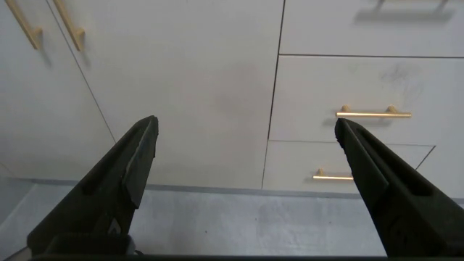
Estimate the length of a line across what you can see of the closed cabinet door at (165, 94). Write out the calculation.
Physical size ~ 36.4 cm
Edges: (93, 94), (271, 94)
Size in pixels = 271 - 93 = 178 px
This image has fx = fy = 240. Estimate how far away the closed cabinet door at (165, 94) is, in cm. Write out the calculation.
Depth = focal length * physical size / size in pixels = 240 * 36.4 / 178 = 49.1 cm
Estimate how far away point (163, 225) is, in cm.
73.1
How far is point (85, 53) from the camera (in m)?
0.43
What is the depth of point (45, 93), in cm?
49.2
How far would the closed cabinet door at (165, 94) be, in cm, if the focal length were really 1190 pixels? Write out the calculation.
Depth = focal length * physical size / size in pixels = 1190 * 36.4 / 178 = 243.3 cm
